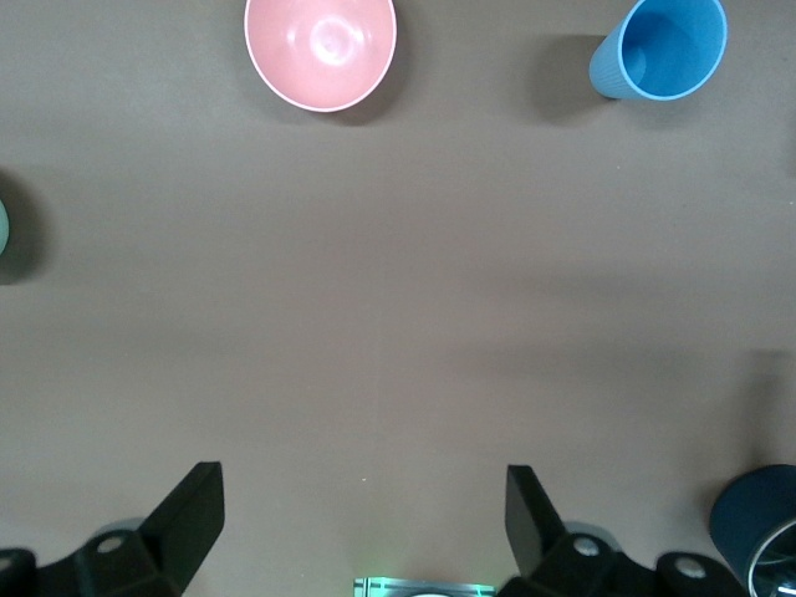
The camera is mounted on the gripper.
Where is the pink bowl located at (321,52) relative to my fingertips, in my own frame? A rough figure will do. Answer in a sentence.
Relative to the jaws and in their own frame, the pink bowl located at (321,52) is 64 millimeters to the left, 265 millimeters up and 337 millimeters forward.
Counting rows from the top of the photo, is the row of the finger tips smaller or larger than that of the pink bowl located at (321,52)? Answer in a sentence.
The row number is larger for the finger tips.
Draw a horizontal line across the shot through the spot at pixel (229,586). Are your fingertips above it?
Yes.
